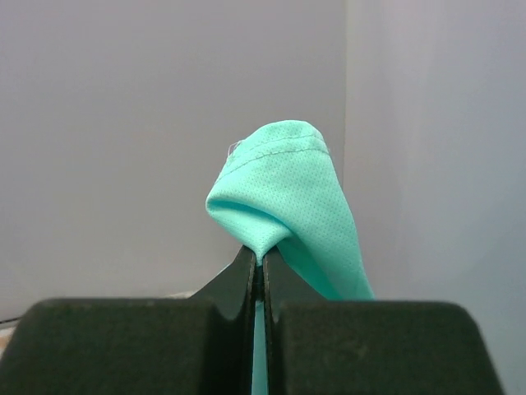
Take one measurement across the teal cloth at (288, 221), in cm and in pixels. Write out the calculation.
Physical size ≈ 4.6 cm
Edges: (239, 240), (346, 201)
Size in pixels = √((346 - 239)² + (240 - 201)²) = 114 px
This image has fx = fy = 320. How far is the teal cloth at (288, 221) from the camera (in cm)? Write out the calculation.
Depth = focal length · physical size / size in pixels = 320 · 4.6 / 114 = 12.9 cm
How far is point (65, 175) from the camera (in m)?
0.659
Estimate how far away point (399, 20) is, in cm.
42.5
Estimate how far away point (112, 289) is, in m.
0.850
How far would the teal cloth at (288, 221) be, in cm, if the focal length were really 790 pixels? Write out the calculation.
Depth = focal length · physical size / size in pixels = 790 · 4.6 / 114 = 31.9 cm
